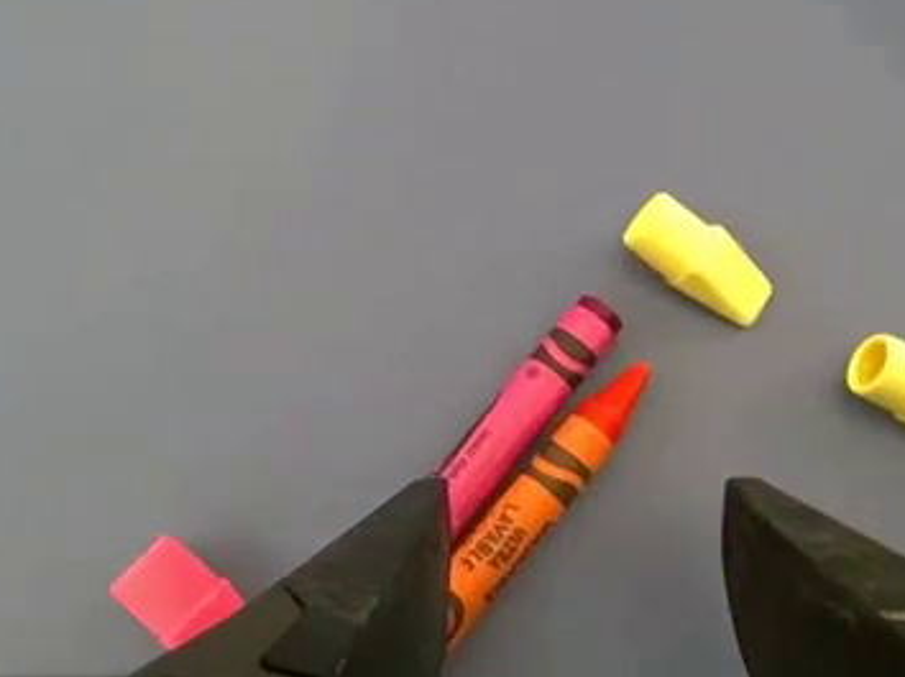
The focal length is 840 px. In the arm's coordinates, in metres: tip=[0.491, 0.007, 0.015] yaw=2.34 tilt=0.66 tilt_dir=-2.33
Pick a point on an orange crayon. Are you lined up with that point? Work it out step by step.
Orange crayon: at (576, 450)
Going straight down, the gripper lands at: (587, 537)
Gap right in the image ≈ -0.002 m
Gap up in the image ≈ 0.011 m
Image right, in the arm's axes = (cos(yaw), sin(yaw)) = (cos(2.34), sin(2.34)) = (-0.696, 0.718)
Image up, in the arm's axes = (-sin(yaw), cos(yaw)) = (-0.718, -0.696)
Move = gap right × image right + gap up × image up = -0.002 × (-0.696, 0.718) + 0.011 × (-0.718, -0.696) = (-0.007, -0.009) m
Target = tip + move = (0.491, 0.007) + (-0.007, -0.009) = (0.484, -0.002) m
Length of the move = √((-0.007)² + (-0.009)²) = 0.011 m
Lined up (within 0.02 m)? 0.011 < 0.02, so yes
